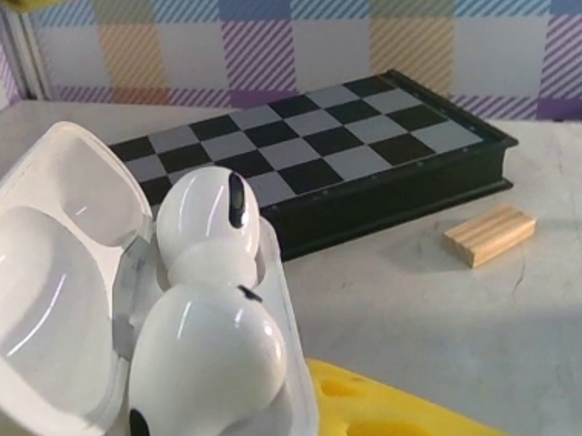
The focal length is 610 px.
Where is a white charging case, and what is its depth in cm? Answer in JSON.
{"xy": [22, 320], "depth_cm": 5.6}
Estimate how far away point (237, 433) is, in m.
0.06
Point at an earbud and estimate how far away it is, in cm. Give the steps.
Location: (209, 358)
Opposite edges: (129, 379), (284, 379)
Size in the image = 284 − 129 = 155 px
Physical size ≈ 1.5 cm
Distance = focal length × physical size / size in the image = 610 × 1.5 / 155 = 5.9 cm
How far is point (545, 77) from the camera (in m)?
0.62
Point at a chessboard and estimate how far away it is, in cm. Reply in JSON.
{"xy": [352, 158], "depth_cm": 47.3}
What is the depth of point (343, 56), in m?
0.69
